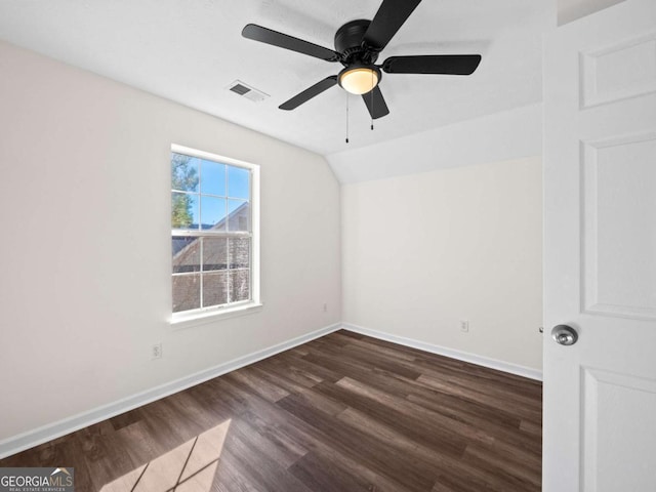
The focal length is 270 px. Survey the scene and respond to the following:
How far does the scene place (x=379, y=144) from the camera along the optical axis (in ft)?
11.2

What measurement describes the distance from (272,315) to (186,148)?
6.56 ft

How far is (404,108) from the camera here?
253 centimetres

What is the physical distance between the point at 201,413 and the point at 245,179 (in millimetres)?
2314

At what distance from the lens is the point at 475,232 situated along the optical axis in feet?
10.1

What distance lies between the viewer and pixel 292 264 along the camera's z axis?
139 inches

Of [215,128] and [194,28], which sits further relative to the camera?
[215,128]

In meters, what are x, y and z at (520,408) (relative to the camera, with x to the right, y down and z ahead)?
(1.56, 1.32, 2.21)

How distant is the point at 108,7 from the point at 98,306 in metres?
1.91

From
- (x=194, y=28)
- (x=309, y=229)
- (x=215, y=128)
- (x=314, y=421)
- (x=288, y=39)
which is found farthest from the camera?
(x=309, y=229)

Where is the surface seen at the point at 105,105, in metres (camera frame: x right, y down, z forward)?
(-1.69, -1.07, 2.07)

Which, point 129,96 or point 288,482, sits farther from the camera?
point 129,96

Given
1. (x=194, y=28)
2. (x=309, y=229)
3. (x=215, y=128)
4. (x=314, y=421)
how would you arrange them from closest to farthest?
(x=194, y=28)
(x=314, y=421)
(x=215, y=128)
(x=309, y=229)

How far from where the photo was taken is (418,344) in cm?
348

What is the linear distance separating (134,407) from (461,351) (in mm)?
3247

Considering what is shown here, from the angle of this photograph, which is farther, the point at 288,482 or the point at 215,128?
the point at 215,128

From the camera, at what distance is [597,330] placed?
99 centimetres

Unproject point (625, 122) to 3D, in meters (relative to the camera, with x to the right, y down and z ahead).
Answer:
(1.06, -0.44, 0.97)

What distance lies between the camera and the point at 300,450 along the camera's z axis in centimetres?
177

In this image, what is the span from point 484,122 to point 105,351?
12.8 feet

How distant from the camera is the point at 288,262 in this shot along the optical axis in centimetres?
348

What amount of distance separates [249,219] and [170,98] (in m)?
1.35

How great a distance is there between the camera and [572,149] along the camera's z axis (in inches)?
41.3
